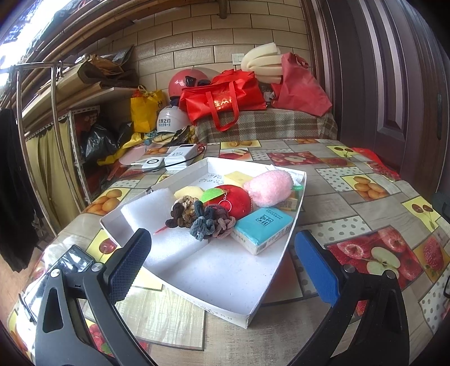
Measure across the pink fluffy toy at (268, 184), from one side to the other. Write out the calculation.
Real size ≈ 5.2 cm
Edges: (262, 172), (278, 203)
Size in pixels = √((278 - 262)² + (203 - 172)²) = 35 px
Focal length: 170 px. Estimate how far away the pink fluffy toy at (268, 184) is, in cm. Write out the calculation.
Depth = focal length × real size / size in pixels = 170 × 5.2 / 35 = 25.3 cm
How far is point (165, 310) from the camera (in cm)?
13.9
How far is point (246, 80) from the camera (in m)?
0.707
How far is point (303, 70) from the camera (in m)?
0.662
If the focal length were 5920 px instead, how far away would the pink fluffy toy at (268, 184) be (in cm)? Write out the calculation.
Depth = focal length × real size / size in pixels = 5920 × 5.2 / 35 = 879.5 cm
